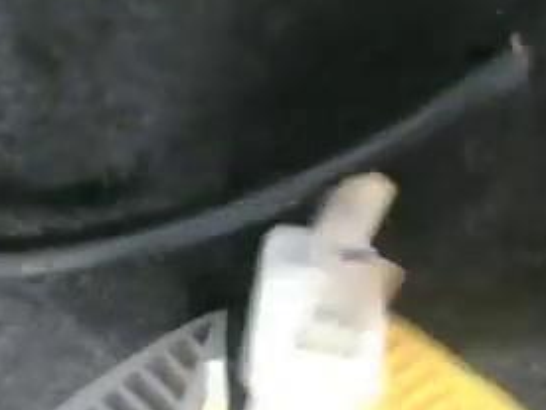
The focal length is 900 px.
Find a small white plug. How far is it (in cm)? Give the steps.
Pixel: (319, 296)
Edge pixels: (249, 324), (383, 349)
Apparent size = sqrt((383 - 249)^2 + (349 - 324)^2) = 136 px
True size ≈ 1.6 cm
Distance from the camera = focal length * true size / apparent size = 900 * 1.6 / 136 = 10.6 cm
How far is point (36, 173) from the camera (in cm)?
10.1
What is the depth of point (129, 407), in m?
0.101
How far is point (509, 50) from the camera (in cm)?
9.9
